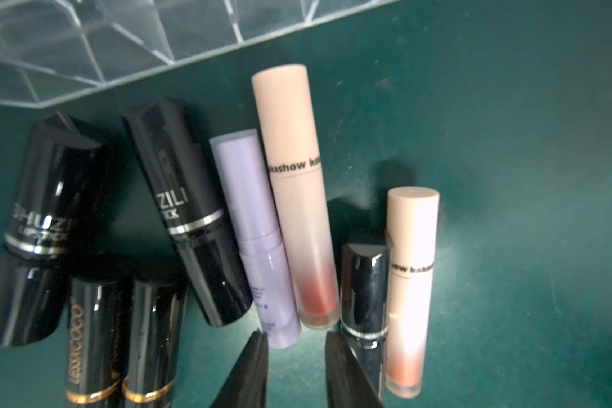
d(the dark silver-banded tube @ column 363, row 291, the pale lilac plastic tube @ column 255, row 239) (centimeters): 4.6
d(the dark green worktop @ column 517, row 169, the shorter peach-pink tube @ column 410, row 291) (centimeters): 7.1
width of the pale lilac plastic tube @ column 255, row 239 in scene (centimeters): 1.6
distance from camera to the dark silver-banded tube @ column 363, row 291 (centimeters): 9.4
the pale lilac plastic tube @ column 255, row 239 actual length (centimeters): 8.1
